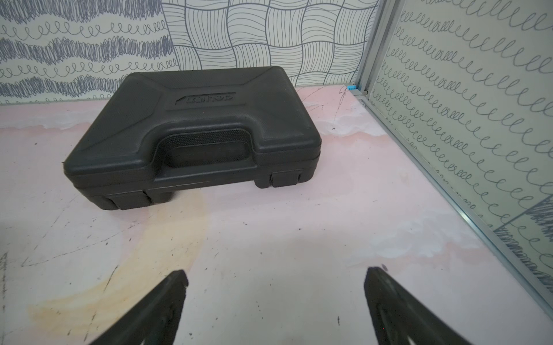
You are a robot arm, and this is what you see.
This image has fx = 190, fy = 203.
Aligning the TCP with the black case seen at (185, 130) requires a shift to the left.
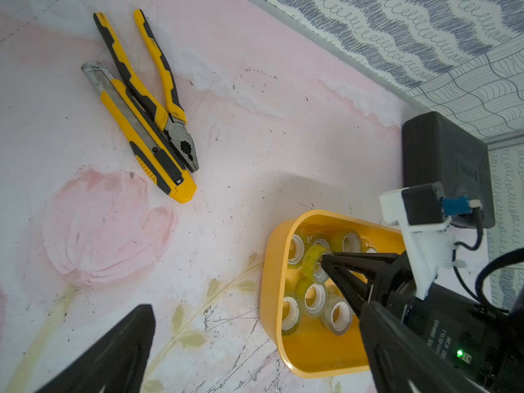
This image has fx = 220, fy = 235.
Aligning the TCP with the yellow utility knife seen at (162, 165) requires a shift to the left.
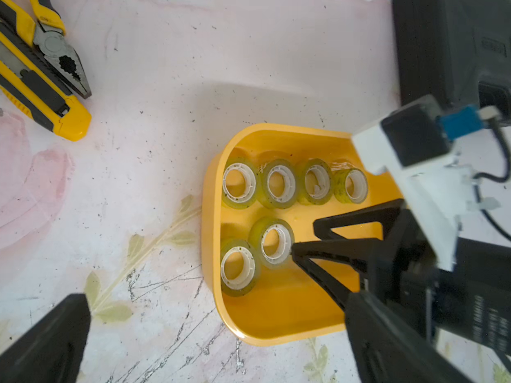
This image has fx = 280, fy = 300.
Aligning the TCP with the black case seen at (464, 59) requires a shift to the right.
